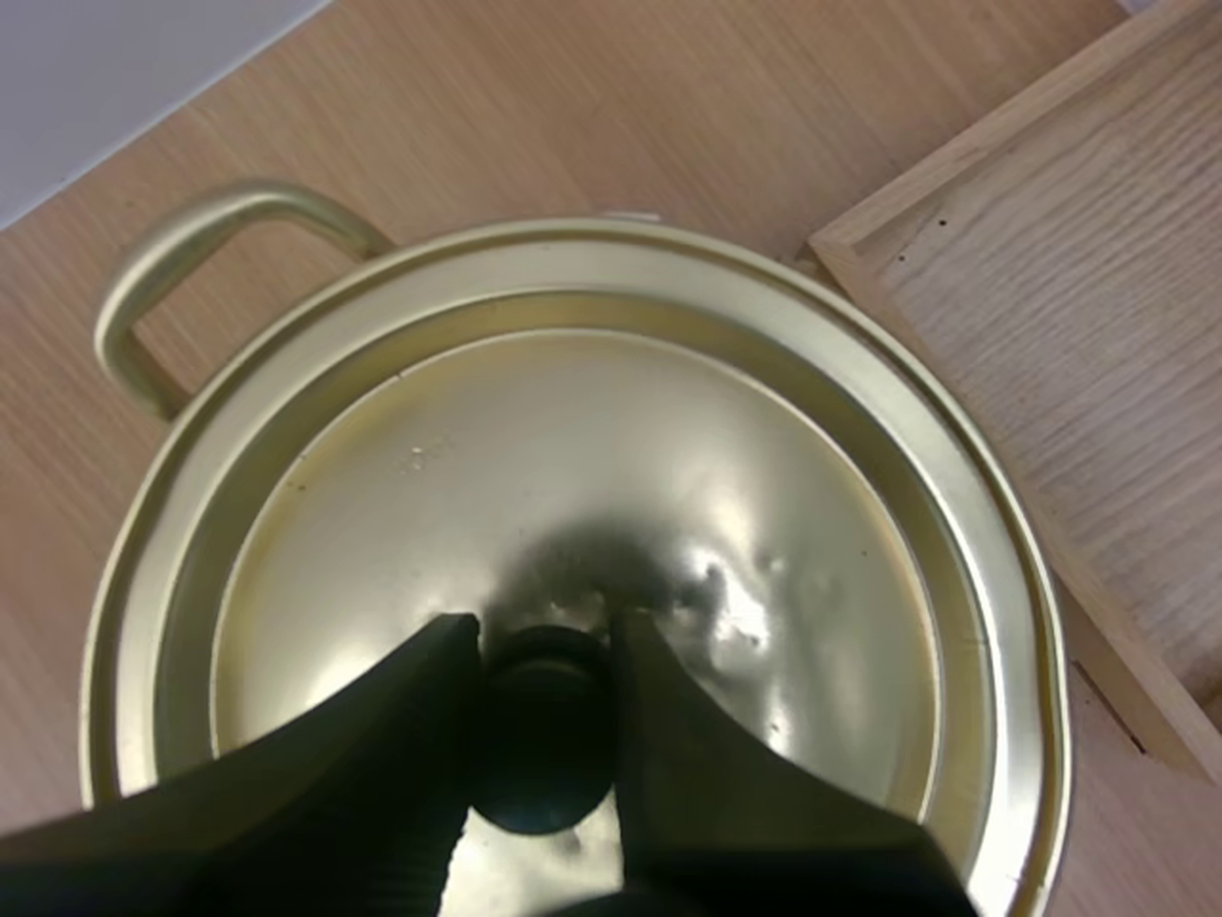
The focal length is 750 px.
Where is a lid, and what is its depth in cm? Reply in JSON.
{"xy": [524, 425], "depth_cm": 13.9}
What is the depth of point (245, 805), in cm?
6.4
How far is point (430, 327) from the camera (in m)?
0.14
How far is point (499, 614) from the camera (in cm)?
13.6
